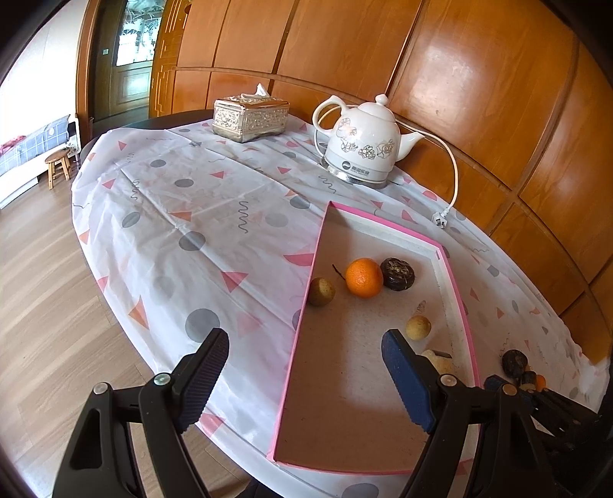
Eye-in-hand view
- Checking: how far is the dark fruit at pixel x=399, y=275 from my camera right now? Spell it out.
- Twenty-five centimetres
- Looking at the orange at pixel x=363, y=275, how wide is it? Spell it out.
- Four centimetres
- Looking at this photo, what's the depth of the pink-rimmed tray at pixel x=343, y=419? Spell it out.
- Fifteen centimetres
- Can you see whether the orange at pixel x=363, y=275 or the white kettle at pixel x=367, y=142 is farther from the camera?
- The white kettle
